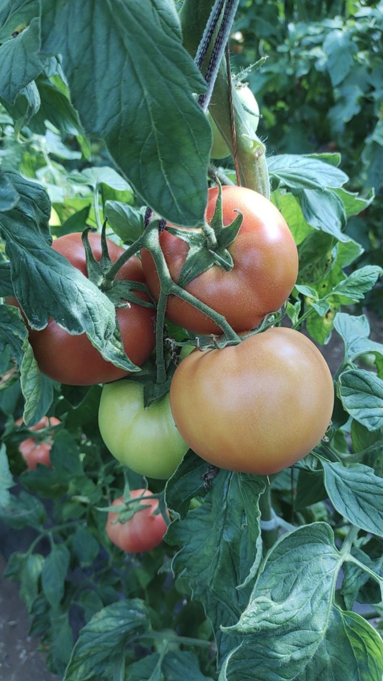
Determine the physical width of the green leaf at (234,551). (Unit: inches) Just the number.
2.2
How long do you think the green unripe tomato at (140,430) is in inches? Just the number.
2.6
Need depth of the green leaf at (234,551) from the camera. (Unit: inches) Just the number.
16.6
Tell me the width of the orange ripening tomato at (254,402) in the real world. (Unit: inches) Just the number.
3.1
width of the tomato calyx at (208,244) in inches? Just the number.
1.8
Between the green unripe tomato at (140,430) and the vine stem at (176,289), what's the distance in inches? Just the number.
4.0
